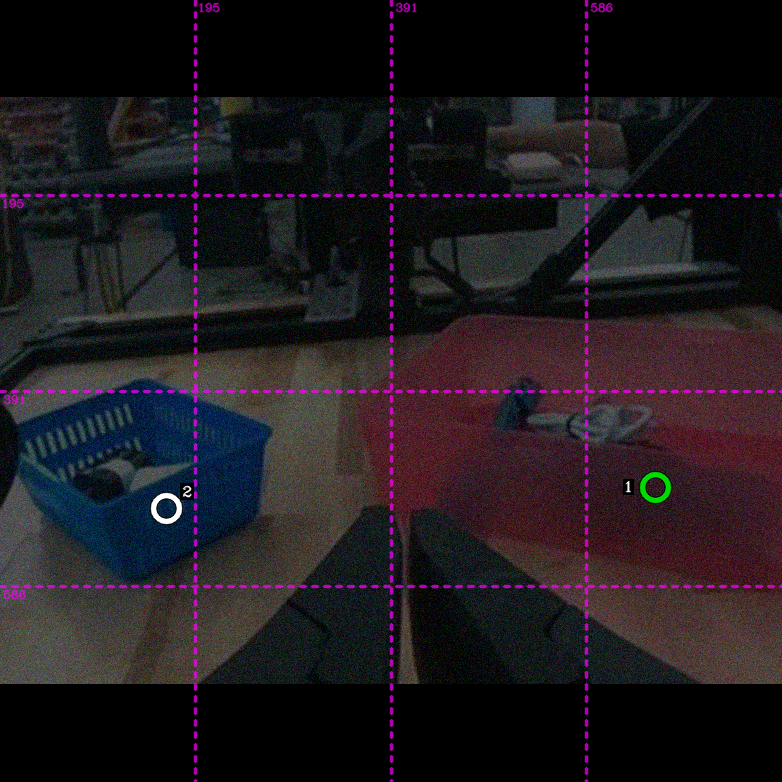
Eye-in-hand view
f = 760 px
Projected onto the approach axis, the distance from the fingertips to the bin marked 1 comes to 0.25 m.
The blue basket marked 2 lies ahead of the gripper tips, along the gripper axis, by 0.30 m.
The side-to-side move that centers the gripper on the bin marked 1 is 0.15 m right.
